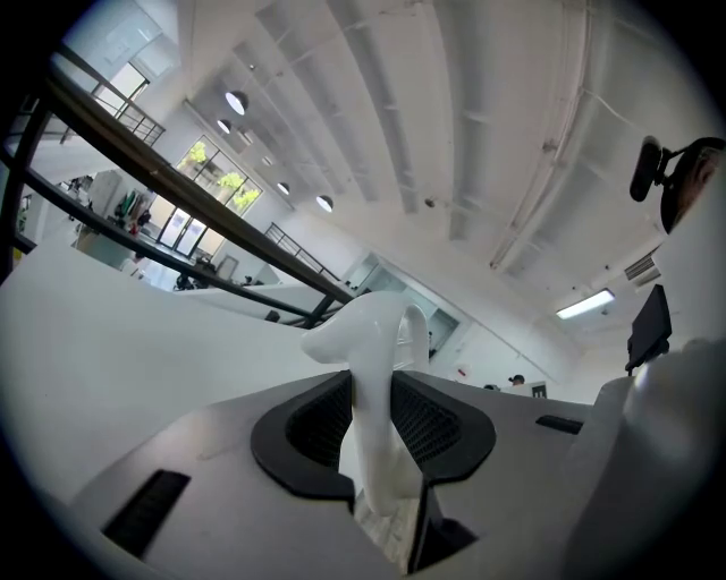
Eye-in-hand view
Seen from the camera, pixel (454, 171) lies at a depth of 247.0 cm.
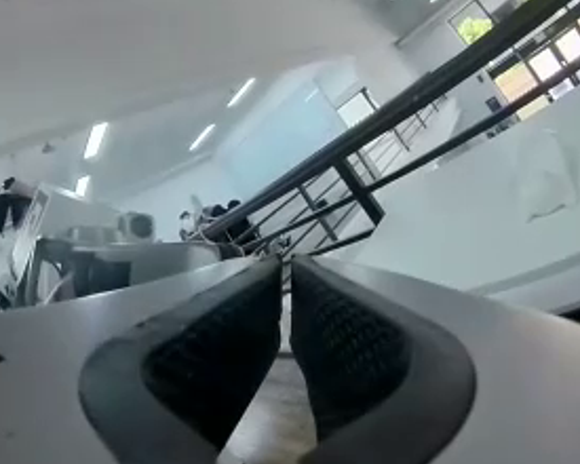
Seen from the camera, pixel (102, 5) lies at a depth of 236.5 cm.
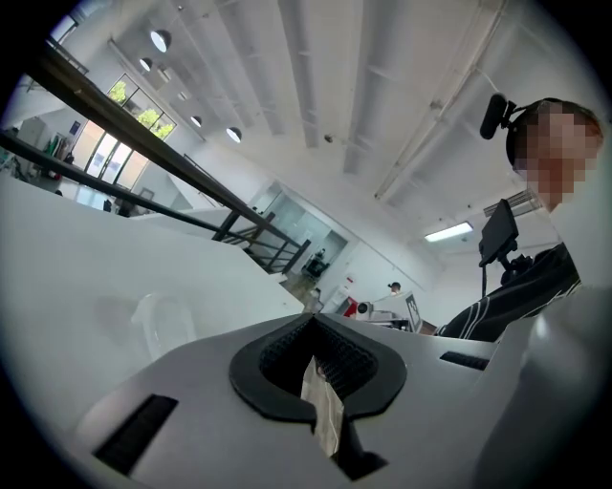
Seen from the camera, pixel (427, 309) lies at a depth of 331.4 cm.
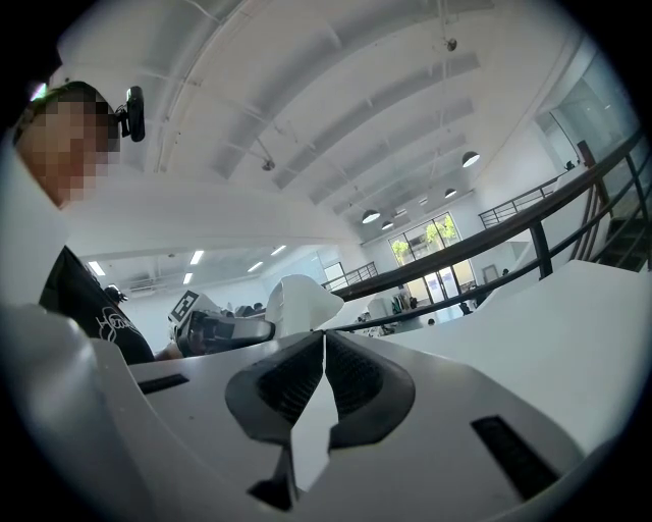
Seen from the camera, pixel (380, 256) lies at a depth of 682.5 cm.
